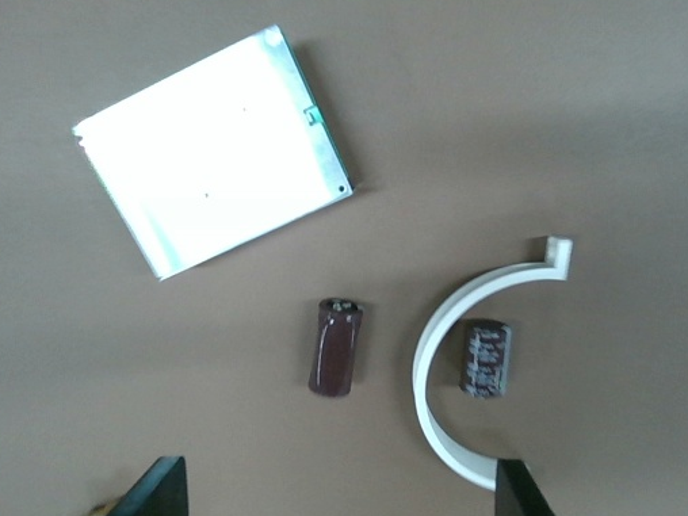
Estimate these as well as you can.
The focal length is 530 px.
Exercise: find the lateral displacement from the fingertips to the white curved plastic clip at (470, 465). Measure in mm.
79 right
How close are the fingertips to the dark brown cylindrical capacitor at (340, 316), distance-wise (mm)? Number only.
182
Tool tip moves 100 mm along its heading. Still short of the white curved plastic clip at (470, 465) afterwards?
yes
